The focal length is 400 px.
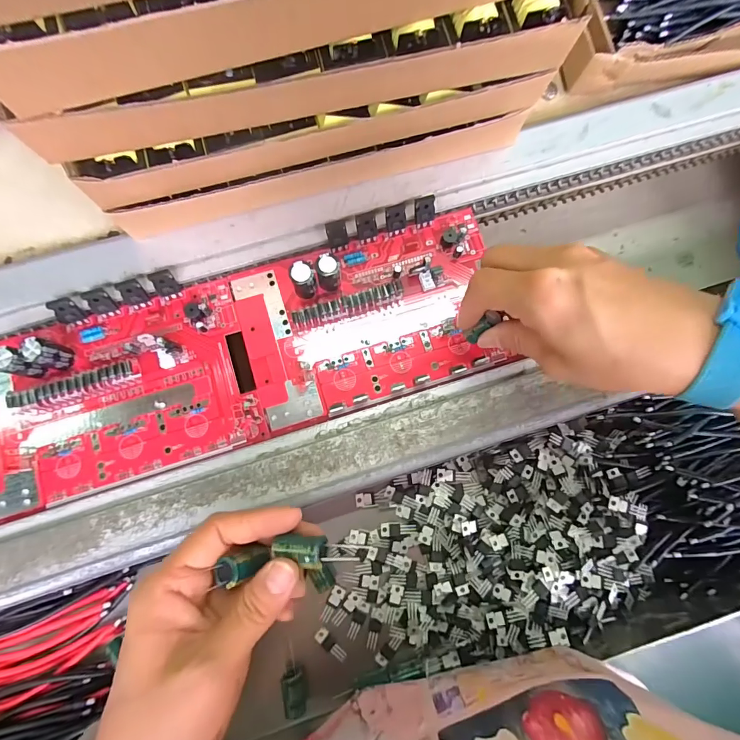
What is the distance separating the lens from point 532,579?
302mm

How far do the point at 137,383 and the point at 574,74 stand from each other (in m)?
0.434

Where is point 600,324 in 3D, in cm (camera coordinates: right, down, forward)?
(10.9, -2.2, 19.1)

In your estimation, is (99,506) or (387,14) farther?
(99,506)

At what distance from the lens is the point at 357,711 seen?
22.7cm

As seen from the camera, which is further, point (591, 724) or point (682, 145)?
point (682, 145)

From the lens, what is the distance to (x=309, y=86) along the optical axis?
221mm

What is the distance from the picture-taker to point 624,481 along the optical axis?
0.319 m

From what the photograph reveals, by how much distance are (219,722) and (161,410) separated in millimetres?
190

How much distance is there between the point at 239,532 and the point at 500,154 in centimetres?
32.7

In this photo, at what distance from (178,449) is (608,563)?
32.1 cm

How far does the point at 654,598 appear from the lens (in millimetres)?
312

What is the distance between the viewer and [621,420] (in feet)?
1.081

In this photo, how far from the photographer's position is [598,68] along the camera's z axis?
0.331 meters

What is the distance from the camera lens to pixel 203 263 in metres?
0.304

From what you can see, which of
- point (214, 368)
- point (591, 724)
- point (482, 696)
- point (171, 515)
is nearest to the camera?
point (591, 724)

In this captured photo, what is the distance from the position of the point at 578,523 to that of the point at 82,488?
0.359 m

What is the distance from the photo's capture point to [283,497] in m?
0.272

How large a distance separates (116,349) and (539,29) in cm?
33.4

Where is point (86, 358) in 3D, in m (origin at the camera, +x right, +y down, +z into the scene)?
(-0.209, -0.008, 0.297)

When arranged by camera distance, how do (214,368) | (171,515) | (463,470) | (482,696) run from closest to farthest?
(482,696), (171,515), (214,368), (463,470)

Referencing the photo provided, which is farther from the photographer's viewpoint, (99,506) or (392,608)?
(392,608)

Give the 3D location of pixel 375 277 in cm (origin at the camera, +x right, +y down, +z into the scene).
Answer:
(0.4, -7.2, 31.6)
